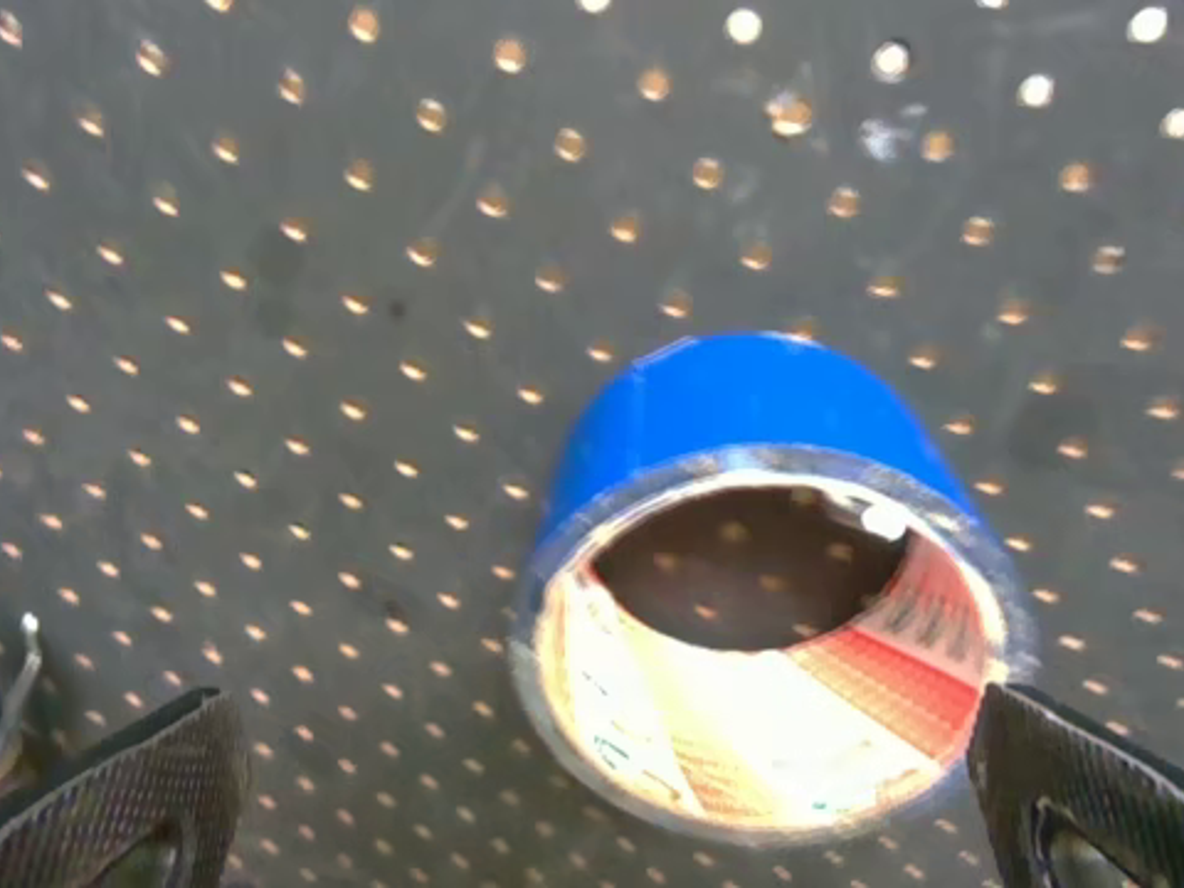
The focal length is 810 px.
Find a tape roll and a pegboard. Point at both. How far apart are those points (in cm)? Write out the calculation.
Tape roll: at (775, 625), depth ≈ 20.0 cm
Pegboard: at (260, 247), depth ≈ 16.3 cm
Gap in the image plane ≈ 14.0 cm
Depth gap = 20.0 - 16.3 = 3.7 cm
Total distance = sqrt(gap in the image plane^2 + depth gap^2) = sqrt(14.0^2 + 3.7^2) = 14.5 cm
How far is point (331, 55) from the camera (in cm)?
14.3
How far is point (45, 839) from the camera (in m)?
0.066
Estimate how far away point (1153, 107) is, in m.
0.135
